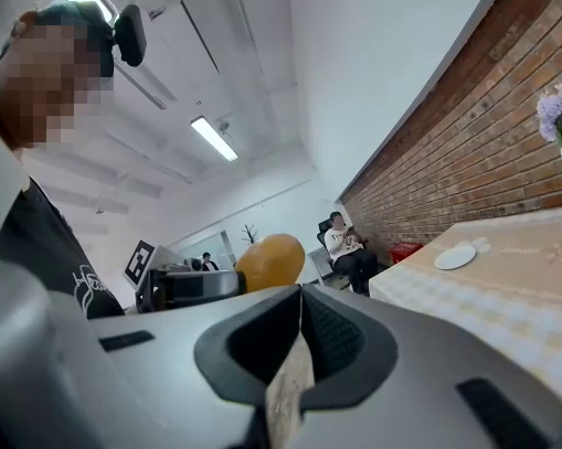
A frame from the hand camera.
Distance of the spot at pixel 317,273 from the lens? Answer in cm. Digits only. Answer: 331.9
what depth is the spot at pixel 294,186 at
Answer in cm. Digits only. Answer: 370.5
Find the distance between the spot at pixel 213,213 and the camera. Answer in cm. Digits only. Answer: 398.9
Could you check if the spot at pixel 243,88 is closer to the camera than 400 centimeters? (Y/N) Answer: Y
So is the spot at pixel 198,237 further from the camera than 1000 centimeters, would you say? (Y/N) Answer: N
